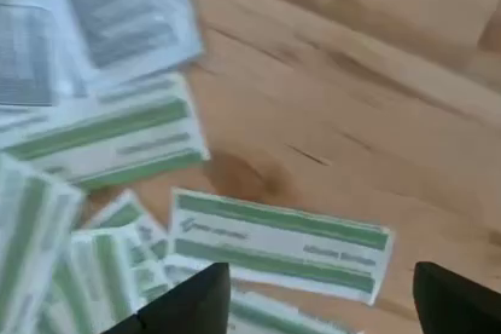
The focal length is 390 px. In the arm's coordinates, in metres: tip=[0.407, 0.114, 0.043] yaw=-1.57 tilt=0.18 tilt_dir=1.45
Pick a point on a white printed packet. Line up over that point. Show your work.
White printed packet: pixel (287, 247)
Spot straight below the gripper: (339, 217)
Gap right in the image: about -0.020 m
Gap up in the image: about -0.013 m
Image right, in the arm's axes = (cos(yaw), sin(yaw)) = (cos(-1.57), sin(-1.57)) = (0.001, -1.000)
Image up, in the arm's axes = (-sin(yaw), cos(yaw)) = (1.000, 0.001)
Move = gap right * image right + gap up * image up = -0.020 * (0.001, -1.000) + (-0.013) * (1.000, 0.001) = (-0.013, 0.020) m
Goal = tip + move = (0.407, 0.114) + (-0.013, 0.020) = (0.394, 0.134) m
Distance to move = sqrt((-0.013)^2 + 0.020^2) = 0.024 m
Lined up before the move (within 0.02 m)? 0.024 >= 0.02, so no
